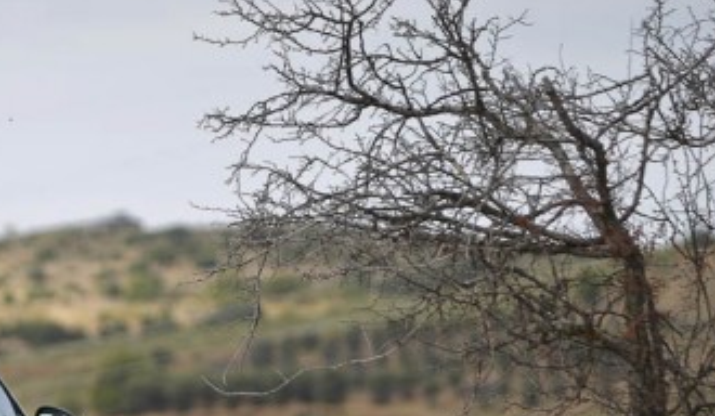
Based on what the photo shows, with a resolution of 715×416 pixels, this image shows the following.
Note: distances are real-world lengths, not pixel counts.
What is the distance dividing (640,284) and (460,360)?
0.93m

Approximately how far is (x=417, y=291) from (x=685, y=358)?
1.15m

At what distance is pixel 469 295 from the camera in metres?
18.1

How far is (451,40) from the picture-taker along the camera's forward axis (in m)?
18.0

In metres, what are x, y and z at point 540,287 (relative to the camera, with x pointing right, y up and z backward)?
(0.71, -0.31, -18.02)

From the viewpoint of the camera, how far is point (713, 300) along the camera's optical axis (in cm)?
2037

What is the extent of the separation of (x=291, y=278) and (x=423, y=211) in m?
1.33

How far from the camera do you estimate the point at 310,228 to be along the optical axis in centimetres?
1834

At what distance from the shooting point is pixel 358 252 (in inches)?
717

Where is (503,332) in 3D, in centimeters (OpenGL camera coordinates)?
(58, -49, -1837)

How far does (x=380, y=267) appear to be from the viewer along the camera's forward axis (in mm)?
18004

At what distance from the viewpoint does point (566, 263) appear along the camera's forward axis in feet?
60.8

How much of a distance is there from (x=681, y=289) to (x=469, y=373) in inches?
104

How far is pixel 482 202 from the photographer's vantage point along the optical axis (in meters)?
17.9

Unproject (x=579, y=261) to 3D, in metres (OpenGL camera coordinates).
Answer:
(0.89, -0.21, -18.65)

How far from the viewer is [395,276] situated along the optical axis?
1815cm

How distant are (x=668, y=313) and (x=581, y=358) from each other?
1.35 ft

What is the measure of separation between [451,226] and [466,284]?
252 millimetres
